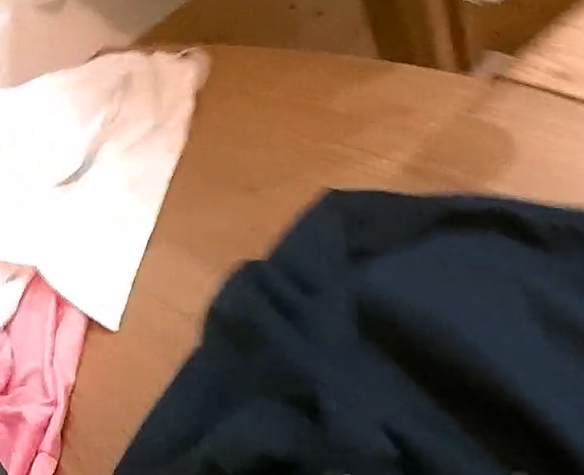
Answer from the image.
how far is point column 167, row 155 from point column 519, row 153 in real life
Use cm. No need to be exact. ~26 cm
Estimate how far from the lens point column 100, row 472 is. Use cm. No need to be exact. ~23 cm
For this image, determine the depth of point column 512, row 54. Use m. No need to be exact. ~0.31 m
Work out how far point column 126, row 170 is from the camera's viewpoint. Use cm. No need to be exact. ~38 cm
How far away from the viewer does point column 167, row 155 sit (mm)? ~390 mm
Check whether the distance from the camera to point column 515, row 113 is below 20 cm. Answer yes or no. No
